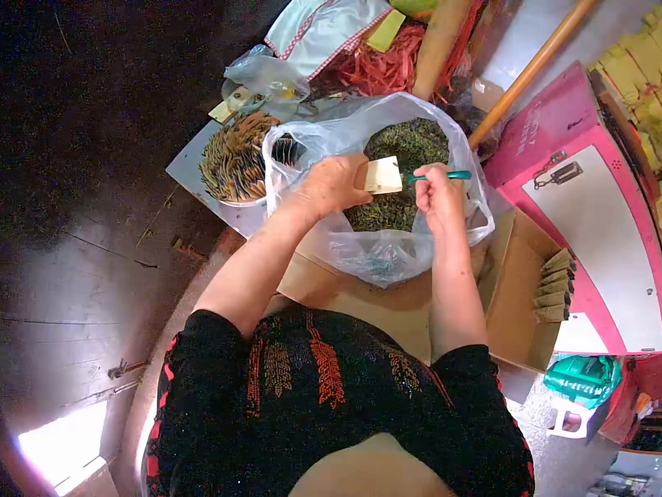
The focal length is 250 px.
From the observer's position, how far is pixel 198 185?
1.515ft

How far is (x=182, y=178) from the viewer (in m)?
0.465

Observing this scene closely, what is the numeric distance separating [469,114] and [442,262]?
29.71 inches

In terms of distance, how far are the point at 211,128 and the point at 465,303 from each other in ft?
1.993

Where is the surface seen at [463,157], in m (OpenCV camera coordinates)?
(0.220, -0.154, 0.365)

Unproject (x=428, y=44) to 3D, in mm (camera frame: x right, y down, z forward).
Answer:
(198, -456, 397)

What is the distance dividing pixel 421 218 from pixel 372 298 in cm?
16.7

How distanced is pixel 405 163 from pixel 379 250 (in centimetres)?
19.2

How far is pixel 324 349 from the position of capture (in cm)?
27.1

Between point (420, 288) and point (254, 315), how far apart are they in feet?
0.984

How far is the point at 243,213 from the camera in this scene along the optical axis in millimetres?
461

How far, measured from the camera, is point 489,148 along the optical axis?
0.697 metres

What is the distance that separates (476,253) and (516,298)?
0.500ft

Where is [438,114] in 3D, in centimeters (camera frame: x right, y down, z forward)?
(17.7, -22.9, 36.1)

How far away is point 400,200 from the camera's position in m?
0.420

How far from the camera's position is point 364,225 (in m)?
0.395

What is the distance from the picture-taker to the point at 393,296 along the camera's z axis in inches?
17.60

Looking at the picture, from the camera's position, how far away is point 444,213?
1.070 ft
